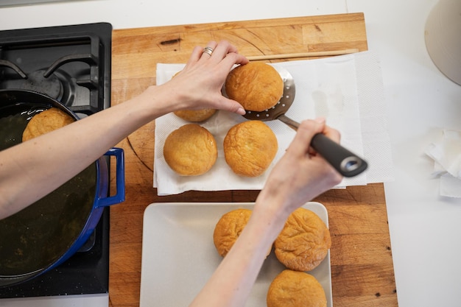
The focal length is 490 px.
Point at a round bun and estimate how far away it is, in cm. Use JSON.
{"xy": [303, 241], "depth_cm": 85.6}
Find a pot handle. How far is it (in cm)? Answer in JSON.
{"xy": [118, 179], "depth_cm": 86.9}
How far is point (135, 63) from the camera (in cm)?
101.8
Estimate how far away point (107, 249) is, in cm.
95.0
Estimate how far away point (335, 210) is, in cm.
93.4
